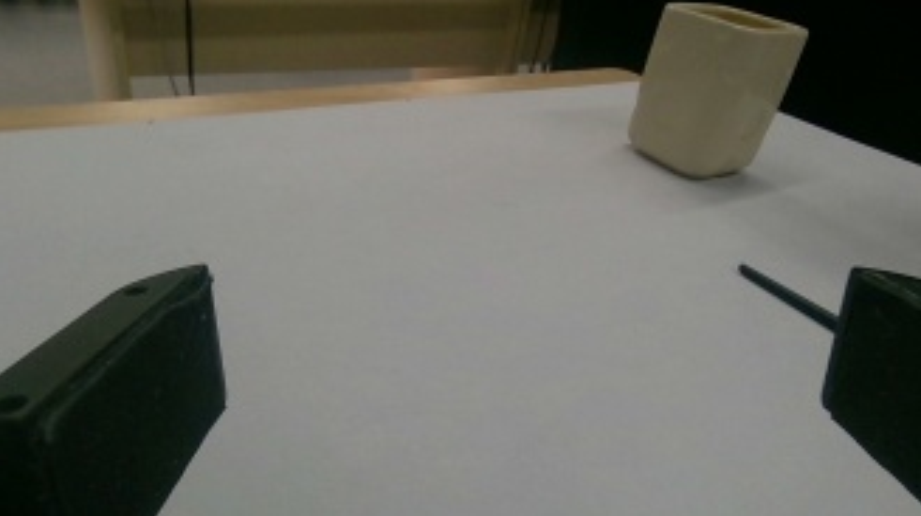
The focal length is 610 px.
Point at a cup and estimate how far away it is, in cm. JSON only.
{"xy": [725, 49], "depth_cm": 40.3}
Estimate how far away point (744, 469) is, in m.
0.226
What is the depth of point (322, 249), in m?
0.306
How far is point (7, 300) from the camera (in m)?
0.240
